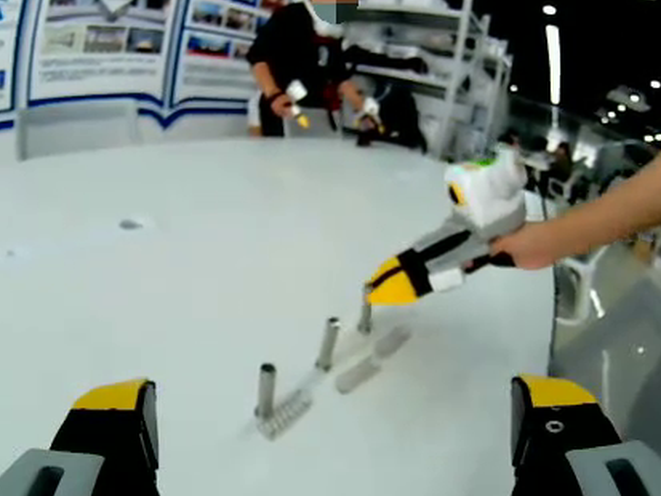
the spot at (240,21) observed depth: 204.6 centimetres
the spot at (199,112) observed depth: 218.5 centimetres
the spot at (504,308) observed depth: 46.4 centimetres
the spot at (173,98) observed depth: 197.0 centimetres
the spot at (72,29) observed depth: 119.3 centimetres
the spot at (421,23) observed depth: 228.6 centimetres
